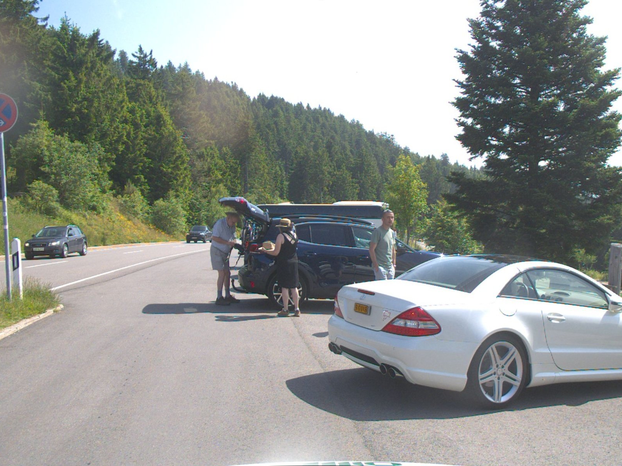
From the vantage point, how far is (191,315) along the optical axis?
10453mm

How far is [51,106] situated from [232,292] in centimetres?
5076

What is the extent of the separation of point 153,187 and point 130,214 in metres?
15.1

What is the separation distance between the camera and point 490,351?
556 centimetres

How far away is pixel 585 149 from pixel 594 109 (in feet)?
10.6

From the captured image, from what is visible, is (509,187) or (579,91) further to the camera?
(579,91)

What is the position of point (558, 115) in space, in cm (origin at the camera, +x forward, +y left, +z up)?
(1845, -730, 330)

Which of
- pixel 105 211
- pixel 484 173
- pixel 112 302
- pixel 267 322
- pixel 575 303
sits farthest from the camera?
pixel 105 211

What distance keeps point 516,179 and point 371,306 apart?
14664mm

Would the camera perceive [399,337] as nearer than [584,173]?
Yes

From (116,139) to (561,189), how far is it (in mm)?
59836

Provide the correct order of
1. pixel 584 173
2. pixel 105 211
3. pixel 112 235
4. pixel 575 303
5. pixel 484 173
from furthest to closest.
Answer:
pixel 105 211
pixel 112 235
pixel 484 173
pixel 584 173
pixel 575 303

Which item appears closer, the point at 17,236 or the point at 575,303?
the point at 575,303

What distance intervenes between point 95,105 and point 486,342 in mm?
60408

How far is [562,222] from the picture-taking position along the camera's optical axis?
59.9ft

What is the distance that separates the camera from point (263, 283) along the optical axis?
11.2 m

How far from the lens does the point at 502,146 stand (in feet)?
65.5

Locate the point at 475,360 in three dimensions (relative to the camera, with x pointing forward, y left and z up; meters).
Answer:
(5.37, -1.41, -1.04)

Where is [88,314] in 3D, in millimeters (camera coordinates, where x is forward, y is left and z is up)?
(10294, 3636, -1274)

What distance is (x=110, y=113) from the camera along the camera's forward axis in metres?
63.0

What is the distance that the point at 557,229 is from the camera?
1848cm

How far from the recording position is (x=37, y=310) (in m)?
9.76

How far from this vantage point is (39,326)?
30.0 ft
